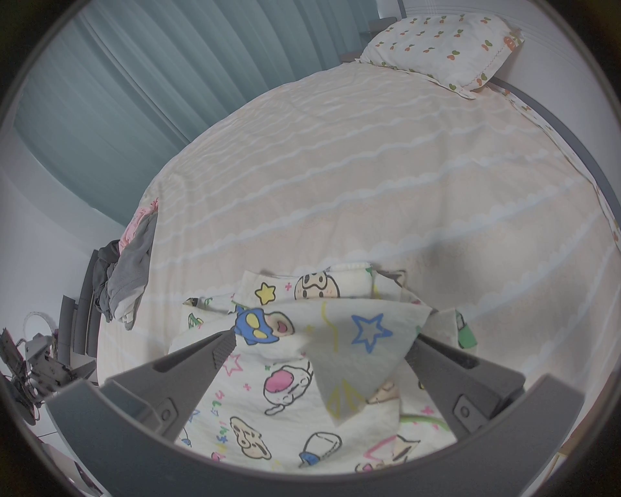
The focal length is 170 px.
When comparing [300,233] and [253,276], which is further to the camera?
[300,233]

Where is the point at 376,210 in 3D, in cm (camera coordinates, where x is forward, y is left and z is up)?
(17.5, -7.3, 4.3)

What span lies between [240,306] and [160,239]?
1.311 feet

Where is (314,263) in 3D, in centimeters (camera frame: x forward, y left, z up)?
(17.6, -0.4, -1.5)

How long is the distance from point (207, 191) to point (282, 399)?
1.379 feet

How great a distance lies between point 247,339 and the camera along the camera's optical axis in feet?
0.422

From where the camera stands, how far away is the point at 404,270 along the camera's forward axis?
0.141 meters

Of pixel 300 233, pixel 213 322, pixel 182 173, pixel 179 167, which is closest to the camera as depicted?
pixel 213 322

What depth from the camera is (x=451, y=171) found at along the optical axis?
0.155 m

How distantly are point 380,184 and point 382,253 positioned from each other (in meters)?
0.091

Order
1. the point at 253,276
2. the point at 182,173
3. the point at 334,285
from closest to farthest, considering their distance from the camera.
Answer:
the point at 334,285 < the point at 253,276 < the point at 182,173

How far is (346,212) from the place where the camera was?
0.615 ft

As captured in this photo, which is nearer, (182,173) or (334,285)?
(334,285)

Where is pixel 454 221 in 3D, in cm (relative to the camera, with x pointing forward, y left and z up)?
(13.7, -14.8, 2.9)

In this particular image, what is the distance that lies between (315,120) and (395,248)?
0.345 metres

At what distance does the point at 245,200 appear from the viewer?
10.64 inches

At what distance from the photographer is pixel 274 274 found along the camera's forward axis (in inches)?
7.39

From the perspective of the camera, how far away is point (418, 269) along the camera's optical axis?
0.450 ft

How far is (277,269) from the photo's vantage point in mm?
189

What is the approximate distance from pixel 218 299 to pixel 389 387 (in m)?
0.204

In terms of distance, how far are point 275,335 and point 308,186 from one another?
19.2 centimetres

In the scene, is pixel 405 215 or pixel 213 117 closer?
pixel 405 215

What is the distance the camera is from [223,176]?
35.6 cm
